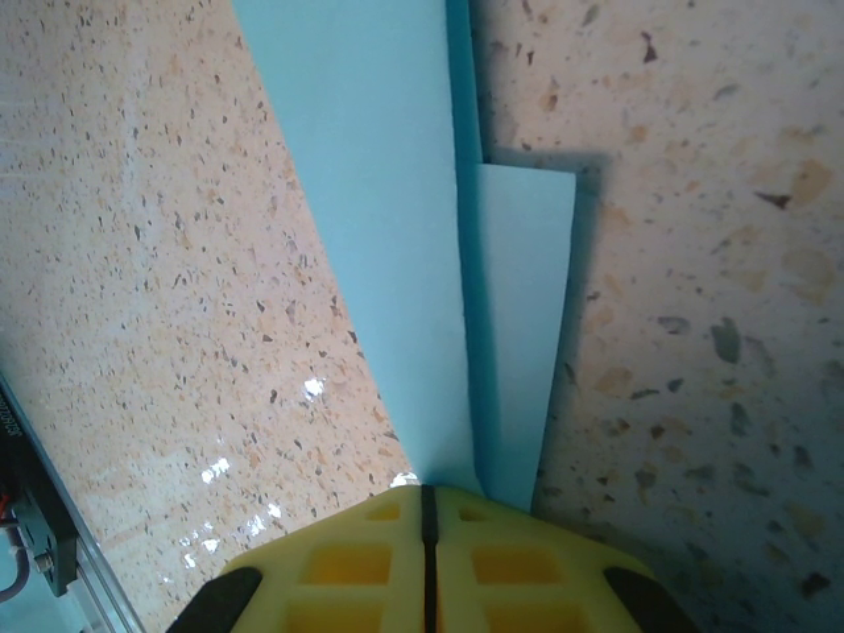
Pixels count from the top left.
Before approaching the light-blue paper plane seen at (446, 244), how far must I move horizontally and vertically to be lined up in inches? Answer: 0.1 inches right, 1.9 inches up
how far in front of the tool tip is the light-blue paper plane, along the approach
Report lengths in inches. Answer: 0.3 inches
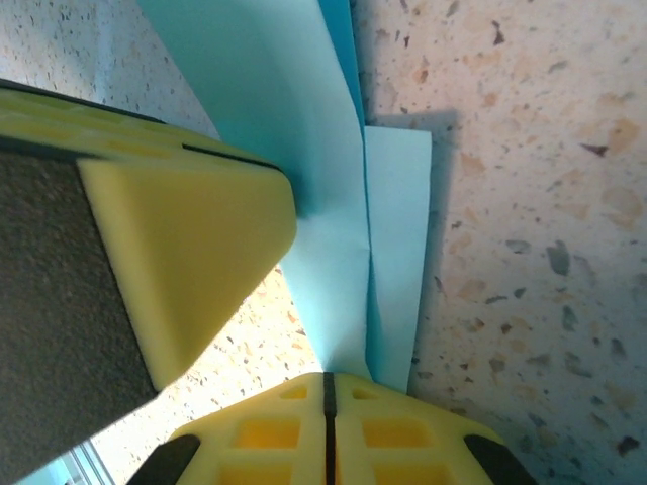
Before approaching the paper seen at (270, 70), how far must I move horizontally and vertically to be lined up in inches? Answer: 0.5 inches left, 2.7 inches up
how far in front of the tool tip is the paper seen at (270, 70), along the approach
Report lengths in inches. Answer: 0.7 inches
